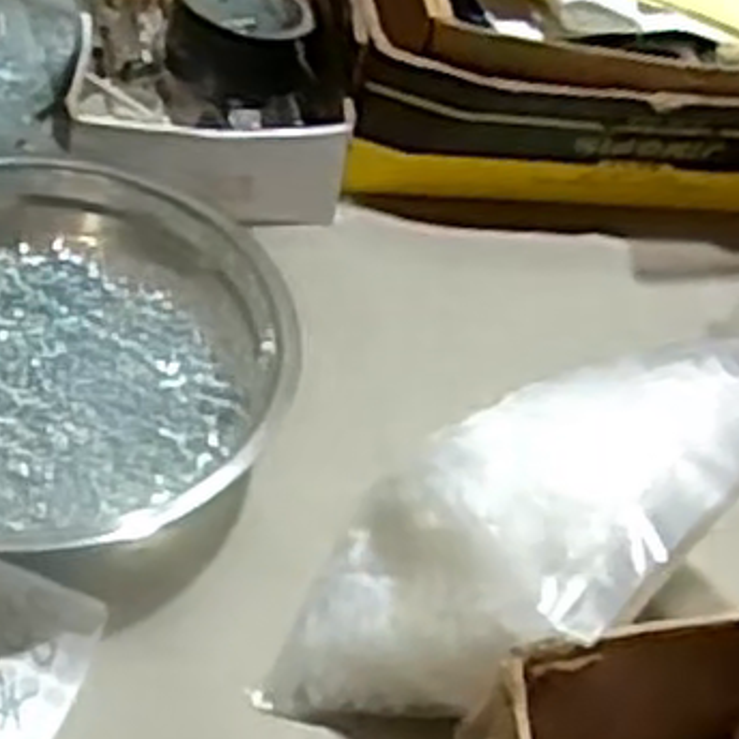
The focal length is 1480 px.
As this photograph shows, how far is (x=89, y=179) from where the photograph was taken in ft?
2.29

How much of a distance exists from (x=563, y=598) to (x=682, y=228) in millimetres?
449

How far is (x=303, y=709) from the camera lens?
636 millimetres

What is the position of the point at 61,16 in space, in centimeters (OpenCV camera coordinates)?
(-18.2, -20.8, 85.5)

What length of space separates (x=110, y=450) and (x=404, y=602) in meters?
0.16

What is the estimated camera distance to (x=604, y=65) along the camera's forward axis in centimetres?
81.6

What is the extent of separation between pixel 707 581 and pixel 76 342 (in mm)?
333

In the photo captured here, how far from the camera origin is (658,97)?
0.84 m

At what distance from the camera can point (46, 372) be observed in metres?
0.73

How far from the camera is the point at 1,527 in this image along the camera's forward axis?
645 millimetres

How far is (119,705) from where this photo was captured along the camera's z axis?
62.6 centimetres

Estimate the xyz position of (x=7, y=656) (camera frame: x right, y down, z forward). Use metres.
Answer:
(-0.158, 0.126, 0.636)

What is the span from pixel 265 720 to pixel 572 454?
174mm

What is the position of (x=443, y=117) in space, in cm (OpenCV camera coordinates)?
(4.0, -14.2, 84.3)

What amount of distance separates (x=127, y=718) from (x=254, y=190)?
1.094 feet

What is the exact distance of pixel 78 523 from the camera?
2.163 feet

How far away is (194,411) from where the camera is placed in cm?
71.8
